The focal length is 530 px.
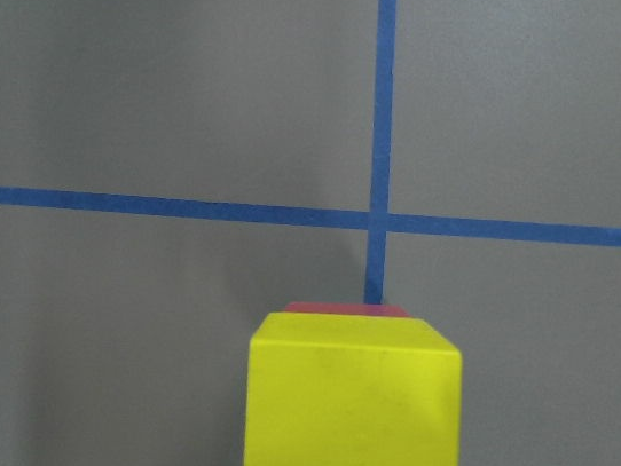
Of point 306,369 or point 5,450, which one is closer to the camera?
point 306,369

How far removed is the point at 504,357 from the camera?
0.948 ft

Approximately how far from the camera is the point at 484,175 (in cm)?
29.3

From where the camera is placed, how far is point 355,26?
0.30m

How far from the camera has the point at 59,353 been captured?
0.30 m

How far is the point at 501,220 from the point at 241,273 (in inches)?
5.74

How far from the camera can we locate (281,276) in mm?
295

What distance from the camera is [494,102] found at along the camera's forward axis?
29.4 centimetres

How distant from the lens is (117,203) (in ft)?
0.98

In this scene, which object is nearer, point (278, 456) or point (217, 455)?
point (278, 456)

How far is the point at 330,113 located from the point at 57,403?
22.3cm

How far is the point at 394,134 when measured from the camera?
0.29 m

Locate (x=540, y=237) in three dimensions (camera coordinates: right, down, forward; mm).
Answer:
(125, 2, 290)

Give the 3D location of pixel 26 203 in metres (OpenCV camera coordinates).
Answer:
(-0.163, -0.017, 0.303)

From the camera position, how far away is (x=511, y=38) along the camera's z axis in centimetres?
29.4

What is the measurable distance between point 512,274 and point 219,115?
0.18 metres

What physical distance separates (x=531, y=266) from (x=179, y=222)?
0.20m

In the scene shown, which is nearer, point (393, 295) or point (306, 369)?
point (306, 369)

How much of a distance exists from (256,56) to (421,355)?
0.21 meters

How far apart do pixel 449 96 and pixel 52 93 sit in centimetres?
22.7

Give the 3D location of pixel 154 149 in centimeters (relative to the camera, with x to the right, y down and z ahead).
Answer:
(-8.9, -4.8, 30.0)
